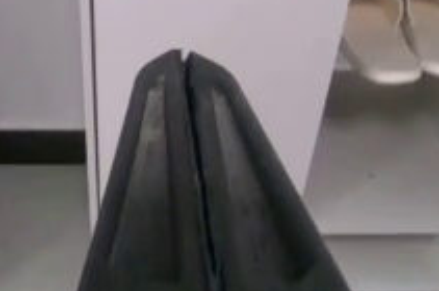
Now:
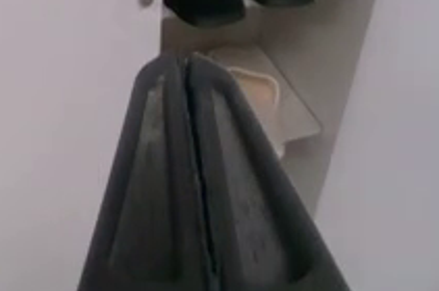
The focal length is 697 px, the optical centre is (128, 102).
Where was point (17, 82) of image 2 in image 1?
out of view
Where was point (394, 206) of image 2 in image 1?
out of view
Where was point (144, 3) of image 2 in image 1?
out of view
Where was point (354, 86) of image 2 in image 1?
out of view
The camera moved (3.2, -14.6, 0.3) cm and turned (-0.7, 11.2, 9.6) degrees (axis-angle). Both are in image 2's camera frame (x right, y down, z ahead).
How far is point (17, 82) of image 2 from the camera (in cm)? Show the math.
In image 1: out of view, so can't triangulate
Estimated depth ≈ 59.1 cm
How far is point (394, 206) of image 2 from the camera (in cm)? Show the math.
In image 1: out of view, so can't triangulate
Estimated depth ≈ 76.6 cm
